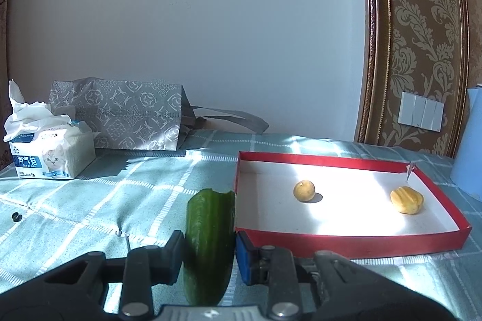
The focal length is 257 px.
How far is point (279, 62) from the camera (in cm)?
63.2
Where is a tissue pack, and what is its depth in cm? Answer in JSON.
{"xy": [50, 155], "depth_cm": 33.5}
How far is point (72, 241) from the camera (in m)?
0.239
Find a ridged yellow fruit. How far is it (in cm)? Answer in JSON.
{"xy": [407, 200], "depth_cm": 27.5}
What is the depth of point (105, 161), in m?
0.424
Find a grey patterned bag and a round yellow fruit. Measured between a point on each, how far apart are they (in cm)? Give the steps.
Grey patterned bag: pixel (123, 117), depth ~ 44.4 cm
Round yellow fruit: pixel (304, 191), depth ~ 30.0 cm
Gap in the image plane ~ 30.3 cm
Depth gap = 44.4 - 30.0 = 14.4 cm
Total distance = sqrt(gap in the image plane**2 + depth gap**2) = sqrt(30.3**2 + 14.4**2) = 33.5 cm
